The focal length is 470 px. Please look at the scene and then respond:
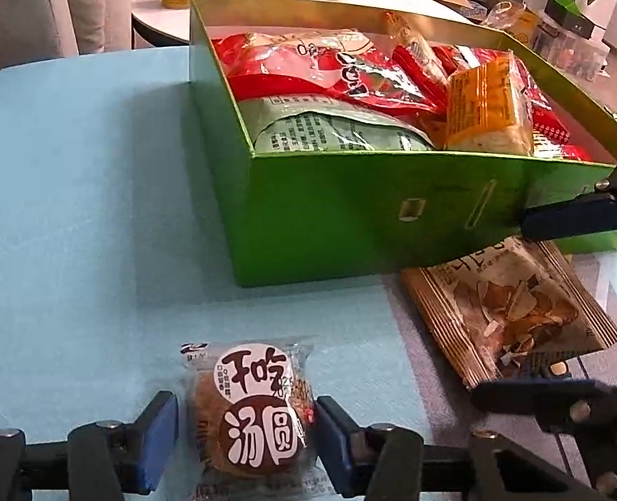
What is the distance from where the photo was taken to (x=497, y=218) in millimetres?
214

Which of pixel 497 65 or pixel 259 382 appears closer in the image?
pixel 259 382

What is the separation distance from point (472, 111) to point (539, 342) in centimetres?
12.0

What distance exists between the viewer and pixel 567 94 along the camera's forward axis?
1.014 ft

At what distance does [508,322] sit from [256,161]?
0.416ft

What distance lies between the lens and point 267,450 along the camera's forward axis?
0.399 feet

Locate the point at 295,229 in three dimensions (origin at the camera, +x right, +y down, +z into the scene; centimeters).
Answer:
(-0.5, -0.8, 18.3)

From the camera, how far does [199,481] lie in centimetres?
13.6

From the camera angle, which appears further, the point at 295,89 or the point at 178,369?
the point at 295,89

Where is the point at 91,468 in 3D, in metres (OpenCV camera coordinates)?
(-0.039, 0.040, 0.073)

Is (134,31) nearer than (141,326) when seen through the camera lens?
No

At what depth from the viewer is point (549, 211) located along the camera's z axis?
20.2cm

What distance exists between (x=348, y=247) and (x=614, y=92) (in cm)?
324.0

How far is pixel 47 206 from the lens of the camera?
0.213 metres

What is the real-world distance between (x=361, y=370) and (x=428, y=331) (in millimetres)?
40

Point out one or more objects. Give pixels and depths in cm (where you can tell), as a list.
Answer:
- pale green bag (322, 127): 20.8 cm
- orange-trimmed bread packet (489, 106): 22.1 cm
- open green box (367, 216): 18.8 cm
- small clear-wrapped round cake (251, 422)
- brown chip bag (510, 309): 19.4 cm
- round white table (153, 12): 70.4 cm

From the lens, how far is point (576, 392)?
137mm

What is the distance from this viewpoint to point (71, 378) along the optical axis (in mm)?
154
